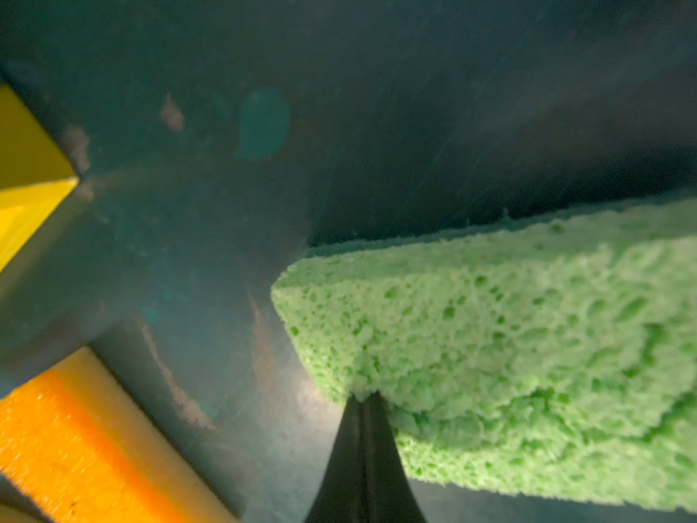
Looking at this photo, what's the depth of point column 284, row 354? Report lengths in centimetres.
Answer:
11.6 cm.
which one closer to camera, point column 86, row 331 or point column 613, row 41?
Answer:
Point column 613, row 41.
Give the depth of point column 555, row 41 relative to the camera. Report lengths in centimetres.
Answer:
6.2 cm.
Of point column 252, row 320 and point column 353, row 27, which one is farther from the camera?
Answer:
Point column 252, row 320.
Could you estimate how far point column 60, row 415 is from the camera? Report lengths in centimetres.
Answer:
12.3 cm.
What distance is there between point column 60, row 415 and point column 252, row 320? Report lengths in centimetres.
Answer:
8.5 cm.
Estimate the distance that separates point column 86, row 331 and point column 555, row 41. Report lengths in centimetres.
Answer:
19.0 cm.
